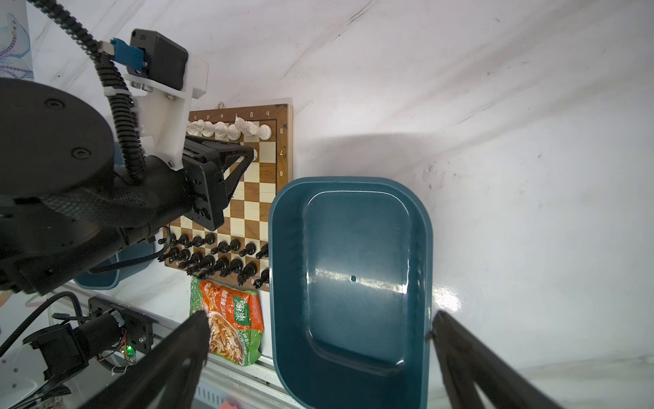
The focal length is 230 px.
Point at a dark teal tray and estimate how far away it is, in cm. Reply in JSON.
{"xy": [353, 248], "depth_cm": 28.5}
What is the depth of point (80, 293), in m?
0.509
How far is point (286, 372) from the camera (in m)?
0.269
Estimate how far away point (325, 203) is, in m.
0.292
